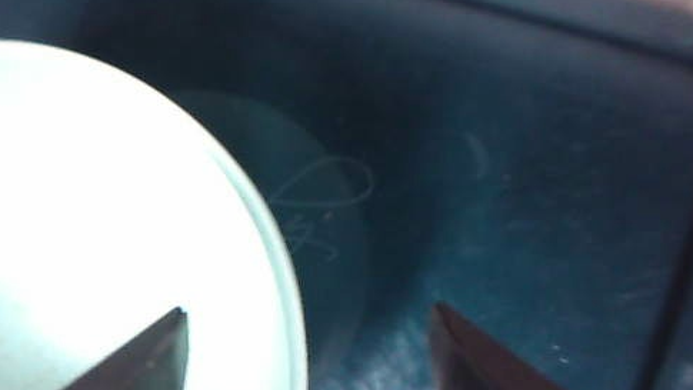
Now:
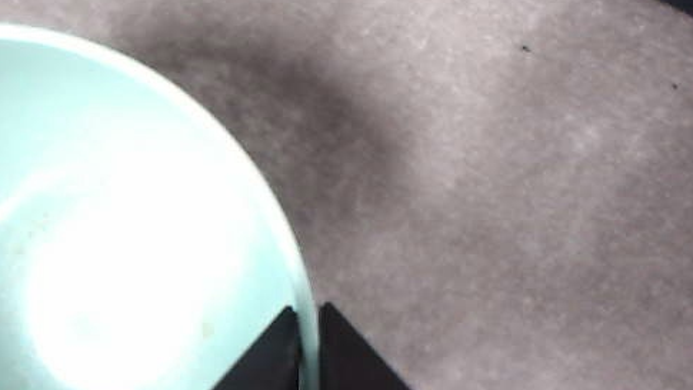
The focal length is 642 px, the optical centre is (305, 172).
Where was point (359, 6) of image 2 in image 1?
out of view
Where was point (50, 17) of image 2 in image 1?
out of view
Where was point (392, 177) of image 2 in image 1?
out of view
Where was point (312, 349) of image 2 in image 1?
on the gripper
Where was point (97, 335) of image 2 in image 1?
out of view
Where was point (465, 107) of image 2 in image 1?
out of view
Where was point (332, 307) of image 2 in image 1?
on the gripper
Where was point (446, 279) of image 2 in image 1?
out of view
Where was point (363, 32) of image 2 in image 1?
out of view
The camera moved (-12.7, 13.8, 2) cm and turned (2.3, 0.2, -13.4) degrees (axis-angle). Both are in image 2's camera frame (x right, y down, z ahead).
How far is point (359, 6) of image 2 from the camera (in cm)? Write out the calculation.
In image 1: out of view, so can't triangulate
Depth by eye ≈ 15.9 cm
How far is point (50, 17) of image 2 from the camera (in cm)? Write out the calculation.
In image 1: out of view, so can't triangulate
Depth by eye ≈ 17.1 cm
